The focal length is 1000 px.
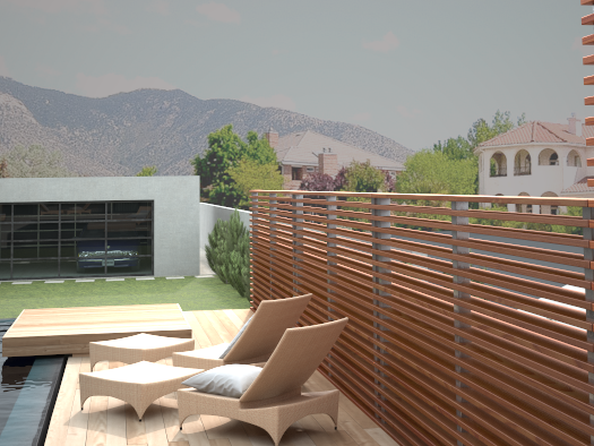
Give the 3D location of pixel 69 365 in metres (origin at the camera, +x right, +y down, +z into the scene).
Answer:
(-2.34, 1.44, 10.65)

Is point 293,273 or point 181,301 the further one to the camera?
point 181,301

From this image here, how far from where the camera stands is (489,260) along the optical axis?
5.40 m

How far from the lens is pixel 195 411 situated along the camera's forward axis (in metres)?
7.67

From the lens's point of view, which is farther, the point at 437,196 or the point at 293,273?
the point at 293,273

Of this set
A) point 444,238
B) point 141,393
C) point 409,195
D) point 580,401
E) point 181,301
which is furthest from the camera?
point 181,301

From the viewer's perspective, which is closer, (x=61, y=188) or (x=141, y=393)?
(x=141, y=393)

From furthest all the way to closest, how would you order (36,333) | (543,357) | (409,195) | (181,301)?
(181,301), (36,333), (409,195), (543,357)

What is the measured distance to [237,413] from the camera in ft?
24.3

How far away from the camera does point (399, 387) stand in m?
7.31

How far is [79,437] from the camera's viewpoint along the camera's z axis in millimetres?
7627

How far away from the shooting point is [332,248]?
9.32 meters

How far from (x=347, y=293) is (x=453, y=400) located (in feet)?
8.86

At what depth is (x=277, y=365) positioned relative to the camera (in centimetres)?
726

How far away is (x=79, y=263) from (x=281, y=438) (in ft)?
70.7

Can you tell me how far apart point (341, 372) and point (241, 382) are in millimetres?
1686

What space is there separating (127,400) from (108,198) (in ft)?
67.1

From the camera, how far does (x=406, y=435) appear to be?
23.0 feet

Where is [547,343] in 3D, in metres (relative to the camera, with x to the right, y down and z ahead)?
(1.18, 0.56, 4.81)

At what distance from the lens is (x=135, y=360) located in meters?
9.77

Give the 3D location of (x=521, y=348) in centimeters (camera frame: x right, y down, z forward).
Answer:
(115, 63, 522)

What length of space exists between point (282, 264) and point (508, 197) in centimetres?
716

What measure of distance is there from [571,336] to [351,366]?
4.35m
